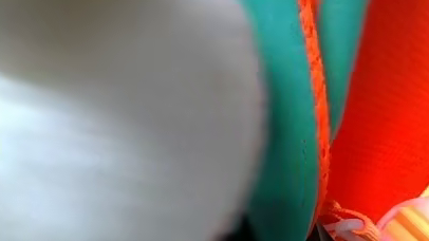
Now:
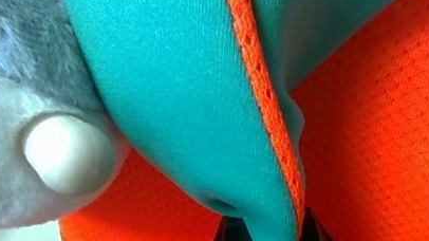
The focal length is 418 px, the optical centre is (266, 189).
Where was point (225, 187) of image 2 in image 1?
moved
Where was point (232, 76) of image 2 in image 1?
moved
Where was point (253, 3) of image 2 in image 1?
moved
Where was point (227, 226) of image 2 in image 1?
on the gripper
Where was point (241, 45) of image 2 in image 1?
moved
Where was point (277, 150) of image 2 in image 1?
moved
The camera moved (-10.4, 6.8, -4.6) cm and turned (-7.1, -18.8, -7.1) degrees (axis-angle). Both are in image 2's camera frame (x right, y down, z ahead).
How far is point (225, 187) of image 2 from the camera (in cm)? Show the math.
In image 1: it moved, so can't triangulate
Estimated depth ≈ 8.4 cm
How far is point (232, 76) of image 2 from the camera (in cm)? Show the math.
In image 1: it moved, so can't triangulate
Estimated depth ≈ 7.2 cm
